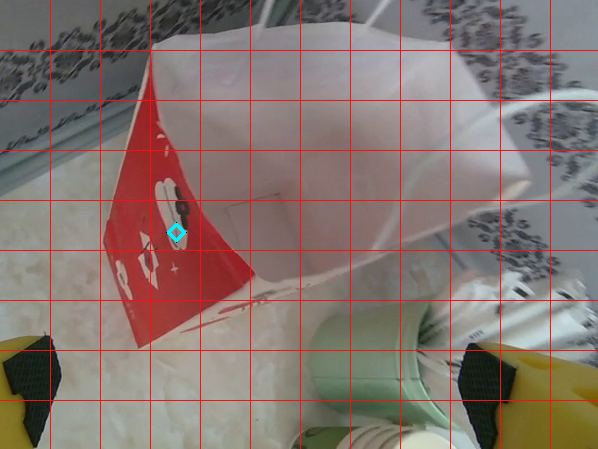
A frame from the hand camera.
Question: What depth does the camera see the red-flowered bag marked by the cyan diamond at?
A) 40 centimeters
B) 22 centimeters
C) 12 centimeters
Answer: B

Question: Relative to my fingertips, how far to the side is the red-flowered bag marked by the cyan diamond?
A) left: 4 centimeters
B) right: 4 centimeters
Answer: A

